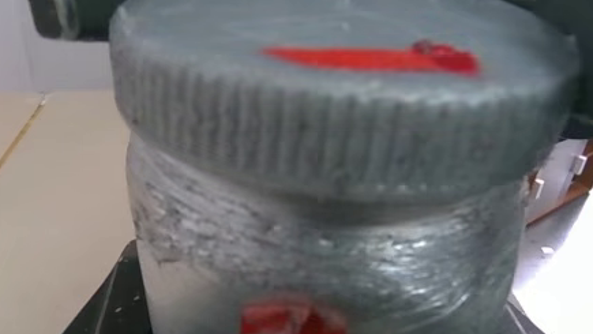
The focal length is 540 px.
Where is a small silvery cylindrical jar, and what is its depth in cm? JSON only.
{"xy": [341, 217], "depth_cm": 5.1}
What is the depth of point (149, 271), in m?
0.060
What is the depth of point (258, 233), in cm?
5.2
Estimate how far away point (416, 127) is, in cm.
4.9
